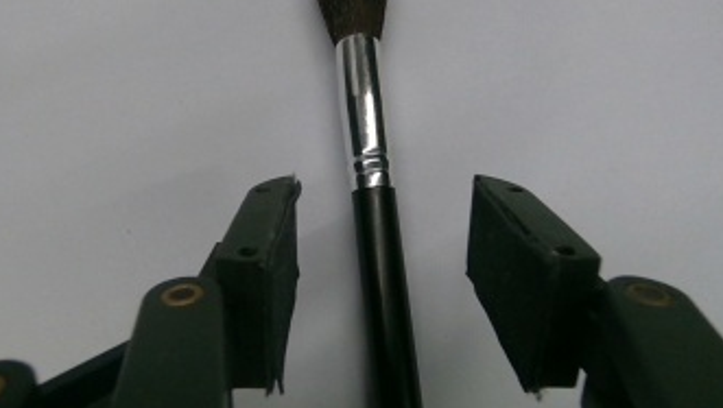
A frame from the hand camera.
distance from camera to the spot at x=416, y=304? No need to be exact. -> 13 cm
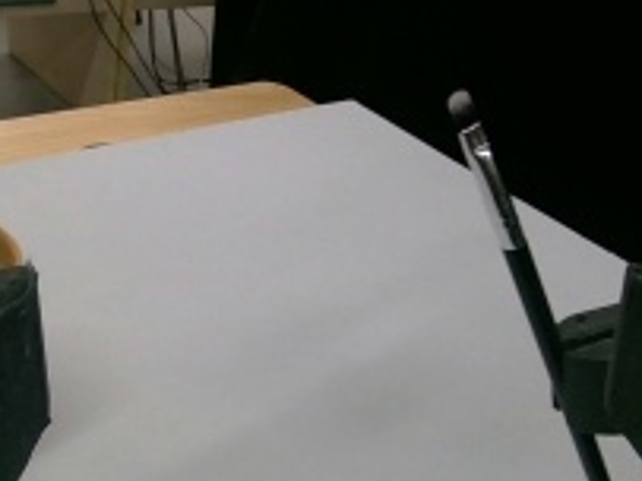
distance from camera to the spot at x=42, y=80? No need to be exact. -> 192 cm
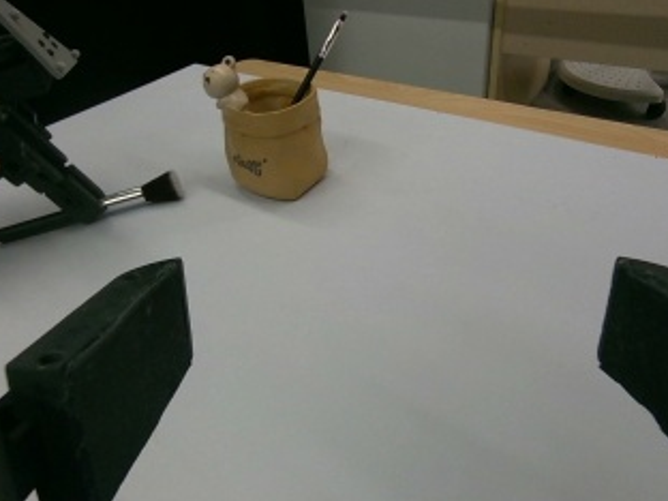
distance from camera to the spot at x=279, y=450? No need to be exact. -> 22 cm
